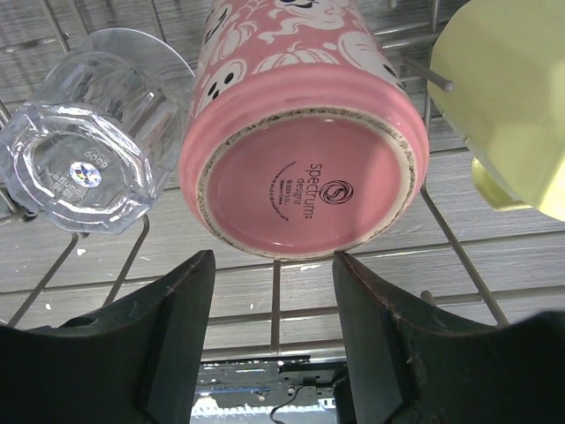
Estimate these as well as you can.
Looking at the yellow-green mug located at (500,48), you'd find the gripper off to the left in this shot.
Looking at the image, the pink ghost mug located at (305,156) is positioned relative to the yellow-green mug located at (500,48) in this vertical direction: down.
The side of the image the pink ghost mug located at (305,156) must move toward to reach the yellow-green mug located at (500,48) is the right.
